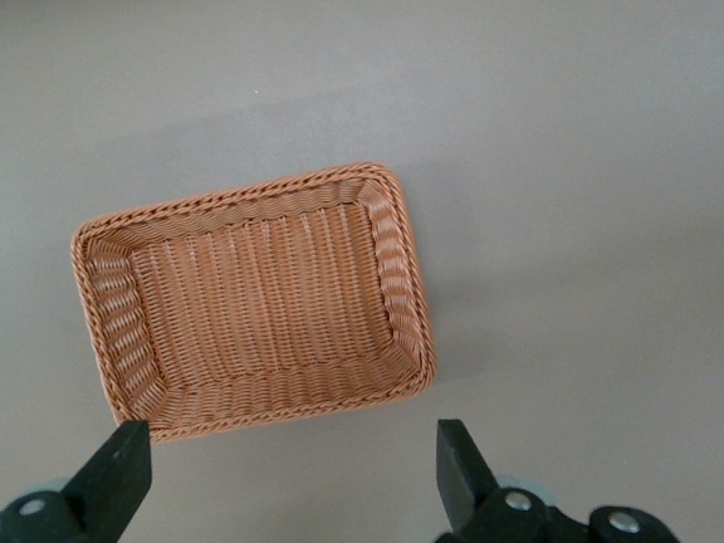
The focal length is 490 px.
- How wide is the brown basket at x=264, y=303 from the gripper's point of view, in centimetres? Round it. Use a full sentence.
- The brown basket at x=264, y=303 has a width of 24cm.
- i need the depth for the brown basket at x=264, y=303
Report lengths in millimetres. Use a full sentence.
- Seen from the camera, the brown basket at x=264, y=303 lies at a depth of 547mm.
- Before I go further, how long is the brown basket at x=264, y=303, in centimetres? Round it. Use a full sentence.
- In real life, the brown basket at x=264, y=303 is about 34cm long.
